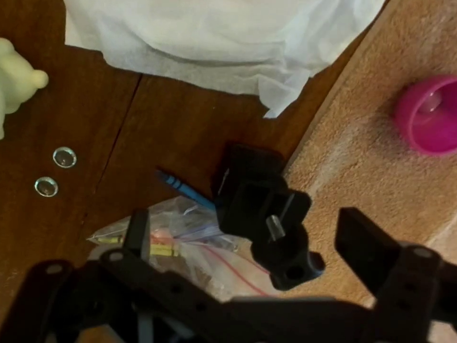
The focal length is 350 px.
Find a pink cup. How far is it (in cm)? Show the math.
Location: (443, 124)
Endpoints: (437, 75), (437, 155)
Apparent span = 155 - 75 = 80 px
Physical span ~ 5.8 cm
Distance from the camera = focal length * physical span / apparent span = 350 * 5.8 / 80 = 25.4 cm
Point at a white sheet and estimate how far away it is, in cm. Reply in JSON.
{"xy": [215, 43], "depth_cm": 23.9}
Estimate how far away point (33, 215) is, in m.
0.32
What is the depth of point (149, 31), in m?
0.24
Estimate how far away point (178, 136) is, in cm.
28.7
